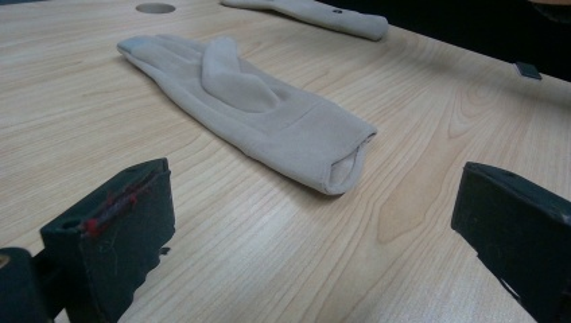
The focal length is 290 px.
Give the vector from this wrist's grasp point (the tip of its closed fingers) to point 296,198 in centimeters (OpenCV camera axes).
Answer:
(-0.3, 1.3, 5.2)

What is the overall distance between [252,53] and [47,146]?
0.667 ft

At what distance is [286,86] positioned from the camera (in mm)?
244

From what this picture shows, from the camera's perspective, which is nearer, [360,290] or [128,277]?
[128,277]

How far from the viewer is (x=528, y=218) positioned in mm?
65

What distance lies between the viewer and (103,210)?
0.202ft

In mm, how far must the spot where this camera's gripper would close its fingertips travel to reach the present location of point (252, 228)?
50

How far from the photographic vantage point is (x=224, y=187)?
16.5 cm

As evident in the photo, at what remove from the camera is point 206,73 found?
0.239 metres

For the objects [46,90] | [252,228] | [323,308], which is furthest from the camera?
[46,90]

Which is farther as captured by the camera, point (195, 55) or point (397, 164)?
point (195, 55)

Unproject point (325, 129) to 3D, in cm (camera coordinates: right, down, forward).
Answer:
(2.9, -2.4, 21.7)

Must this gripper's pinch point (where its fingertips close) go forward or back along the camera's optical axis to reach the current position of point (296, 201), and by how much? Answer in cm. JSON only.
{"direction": "forward", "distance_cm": 5.0}

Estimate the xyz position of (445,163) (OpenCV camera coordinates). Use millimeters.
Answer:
(112, 1, 204)

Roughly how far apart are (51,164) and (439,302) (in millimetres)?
213

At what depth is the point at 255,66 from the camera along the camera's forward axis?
0.287 meters

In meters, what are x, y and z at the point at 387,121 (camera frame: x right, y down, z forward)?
(0.082, -0.033, 0.237)

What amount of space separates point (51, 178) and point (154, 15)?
0.951 feet

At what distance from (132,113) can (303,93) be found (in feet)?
0.428

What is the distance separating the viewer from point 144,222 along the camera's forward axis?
0.074 meters

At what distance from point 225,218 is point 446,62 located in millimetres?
337

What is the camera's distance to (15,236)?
0.426 ft

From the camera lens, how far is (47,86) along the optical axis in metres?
0.222

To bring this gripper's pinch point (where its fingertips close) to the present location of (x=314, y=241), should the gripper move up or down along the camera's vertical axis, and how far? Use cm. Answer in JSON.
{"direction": "down", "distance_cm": 3.2}

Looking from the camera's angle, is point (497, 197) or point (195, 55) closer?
point (497, 197)

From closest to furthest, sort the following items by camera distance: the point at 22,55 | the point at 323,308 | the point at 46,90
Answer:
the point at 323,308 < the point at 46,90 < the point at 22,55

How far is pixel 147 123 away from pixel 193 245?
10.7 centimetres
